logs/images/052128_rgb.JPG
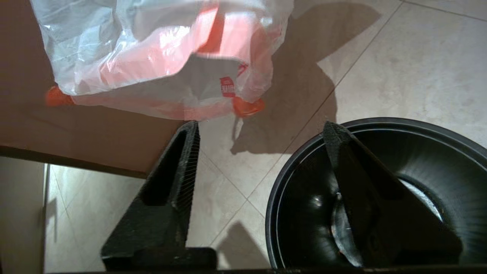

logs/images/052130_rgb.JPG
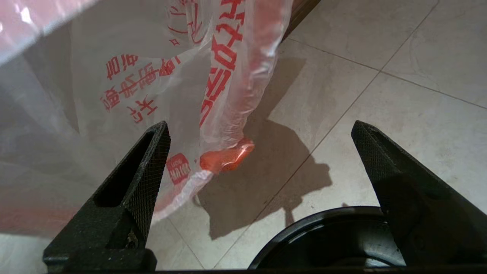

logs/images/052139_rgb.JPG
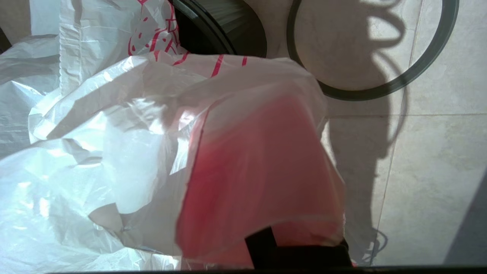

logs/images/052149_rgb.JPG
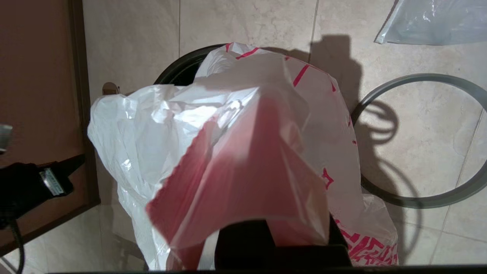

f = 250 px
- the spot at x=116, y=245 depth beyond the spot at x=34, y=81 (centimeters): 15.5
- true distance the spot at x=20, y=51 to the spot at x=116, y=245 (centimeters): 57.5
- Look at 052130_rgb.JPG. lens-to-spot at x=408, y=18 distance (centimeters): 66.3
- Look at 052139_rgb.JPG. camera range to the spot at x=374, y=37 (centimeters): 42.7
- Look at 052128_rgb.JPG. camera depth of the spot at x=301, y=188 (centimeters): 38.5
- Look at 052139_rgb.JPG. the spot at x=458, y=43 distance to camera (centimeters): 39.6
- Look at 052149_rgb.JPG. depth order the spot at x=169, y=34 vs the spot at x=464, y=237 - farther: spot at x=169, y=34
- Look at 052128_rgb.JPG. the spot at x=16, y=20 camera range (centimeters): 40.6
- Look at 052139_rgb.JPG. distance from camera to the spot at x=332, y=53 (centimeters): 46.0
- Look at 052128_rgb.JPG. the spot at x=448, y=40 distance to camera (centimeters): 52.3
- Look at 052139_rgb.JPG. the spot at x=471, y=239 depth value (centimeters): 58.4
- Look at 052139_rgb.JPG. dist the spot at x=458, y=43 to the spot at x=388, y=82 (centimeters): 11.2
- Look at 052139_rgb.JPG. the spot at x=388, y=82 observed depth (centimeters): 45.7
